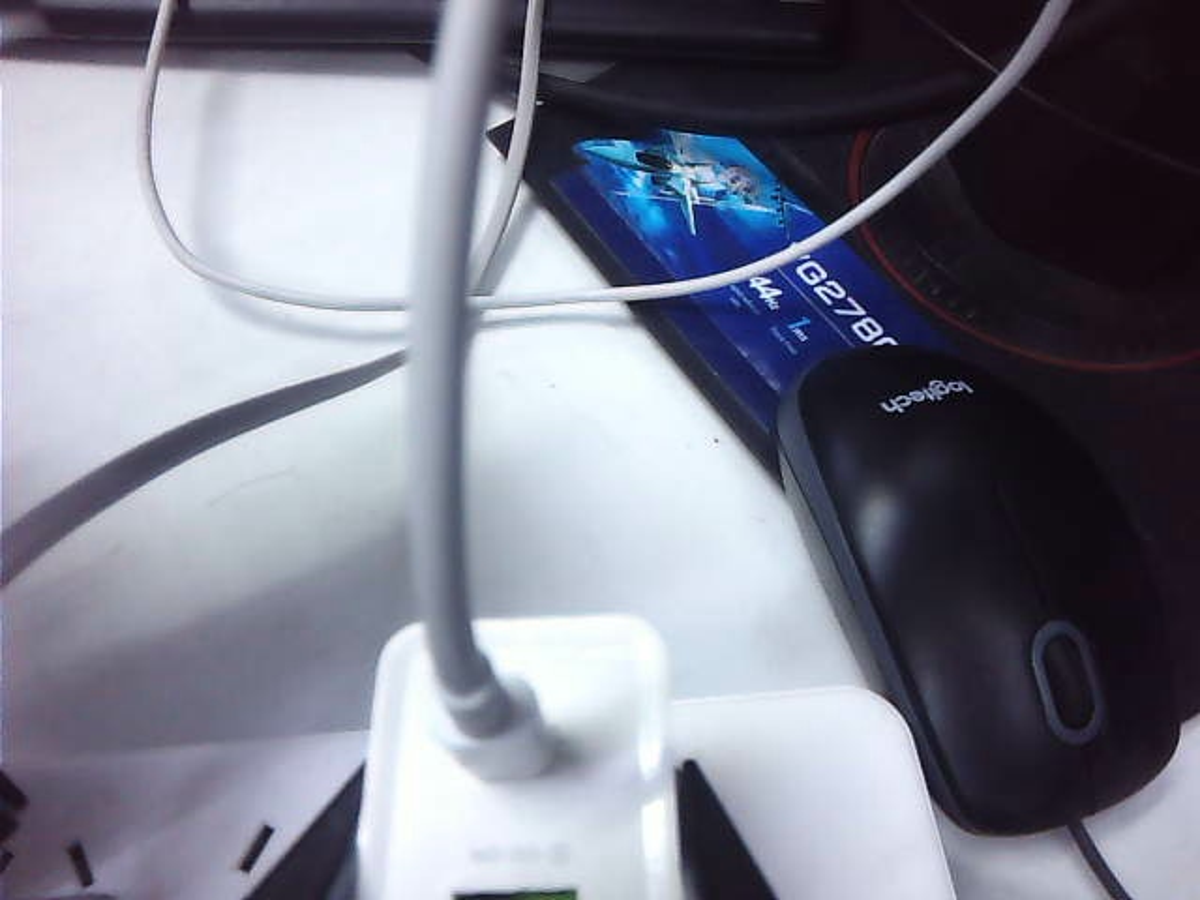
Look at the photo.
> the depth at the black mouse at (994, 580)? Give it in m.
0.150 m.
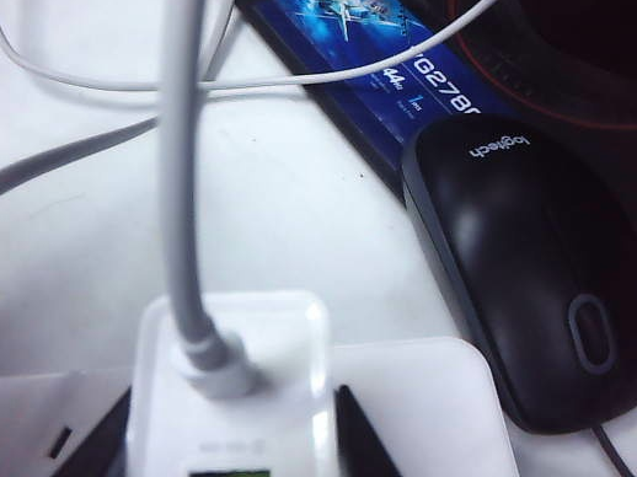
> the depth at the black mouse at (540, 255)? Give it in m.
0.151 m.
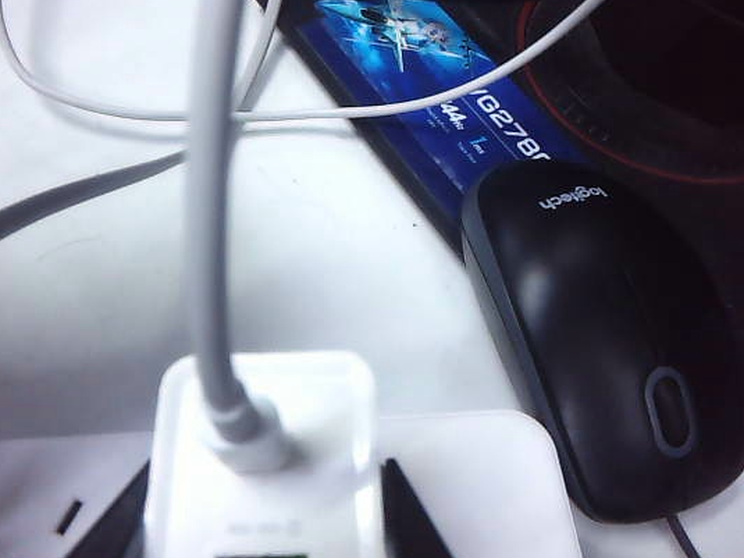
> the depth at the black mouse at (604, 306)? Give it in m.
0.154 m.
